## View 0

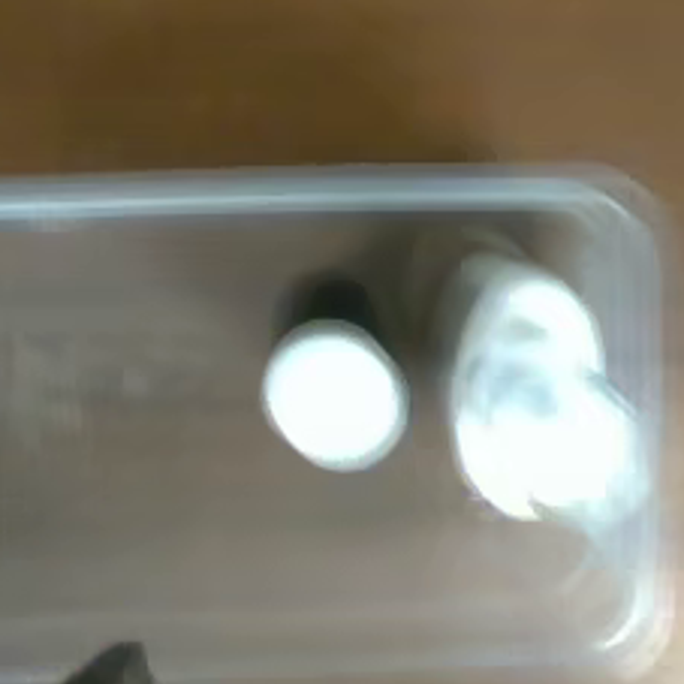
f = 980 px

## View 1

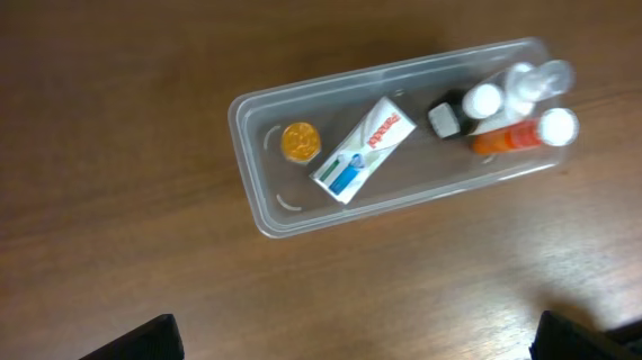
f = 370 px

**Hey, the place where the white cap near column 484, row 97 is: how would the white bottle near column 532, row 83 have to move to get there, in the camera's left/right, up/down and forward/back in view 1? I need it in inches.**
left 1.7, down 0.5 and forward 0.2

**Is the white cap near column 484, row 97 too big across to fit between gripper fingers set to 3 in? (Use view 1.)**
no

